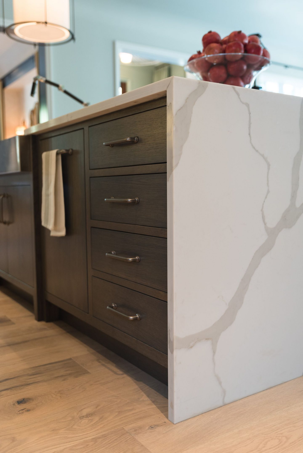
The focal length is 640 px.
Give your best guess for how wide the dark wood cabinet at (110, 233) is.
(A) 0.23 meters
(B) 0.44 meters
B
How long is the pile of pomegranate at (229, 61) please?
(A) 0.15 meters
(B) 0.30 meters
B
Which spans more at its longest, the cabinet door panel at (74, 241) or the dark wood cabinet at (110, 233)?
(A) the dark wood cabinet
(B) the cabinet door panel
A
